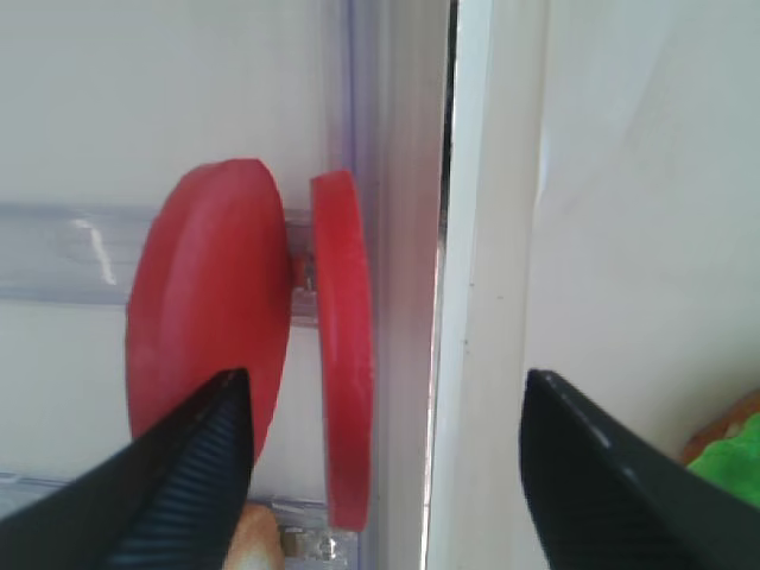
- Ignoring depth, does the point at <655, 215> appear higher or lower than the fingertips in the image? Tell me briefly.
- In the image, the point at <655, 215> appears higher than the fingertips.
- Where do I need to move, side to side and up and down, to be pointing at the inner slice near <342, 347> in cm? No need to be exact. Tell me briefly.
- Approximately 1 cm left and 2 cm up.
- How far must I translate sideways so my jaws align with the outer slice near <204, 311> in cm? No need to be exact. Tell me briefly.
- 4 cm left to line up with the outer slice near <204, 311>.
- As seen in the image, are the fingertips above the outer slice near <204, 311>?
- No.
